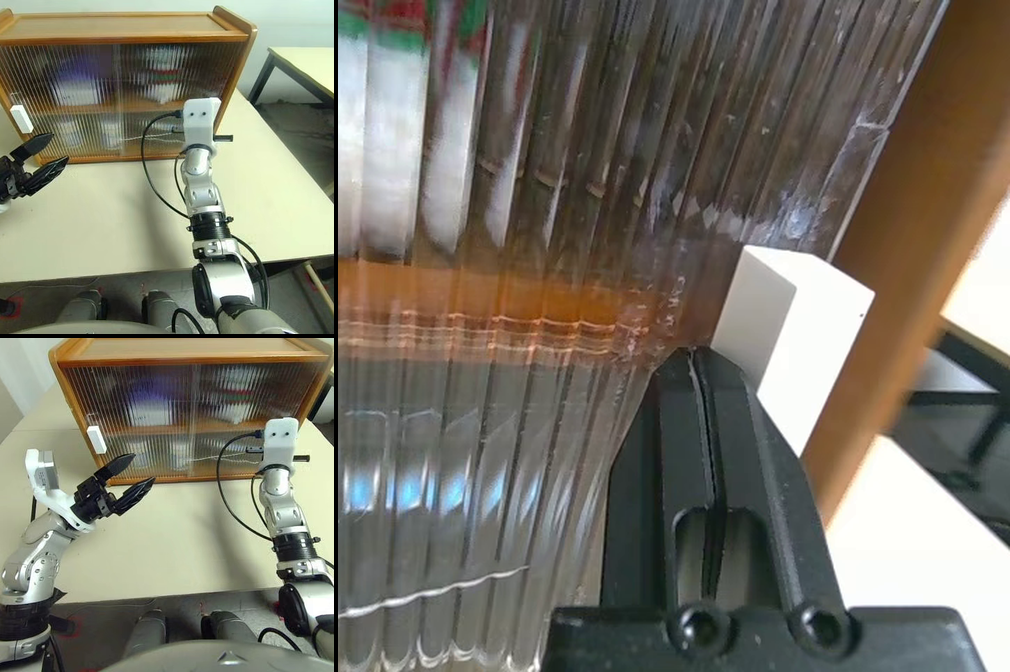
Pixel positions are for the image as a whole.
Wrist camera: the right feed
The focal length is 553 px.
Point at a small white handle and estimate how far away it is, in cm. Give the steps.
Location: (787, 337)
Opposite edges: (720, 315), (839, 371)
Size in pixels = sqrt((839 - 720)**2 + (371 - 315)**2) = 132 px
Physical size ~ 2.4 cm
Depth = focal length * physical size / size in pixels = 553 * 2.4 / 132 = 10.1 cm
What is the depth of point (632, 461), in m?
0.071
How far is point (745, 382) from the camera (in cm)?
9.5
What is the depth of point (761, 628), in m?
0.068
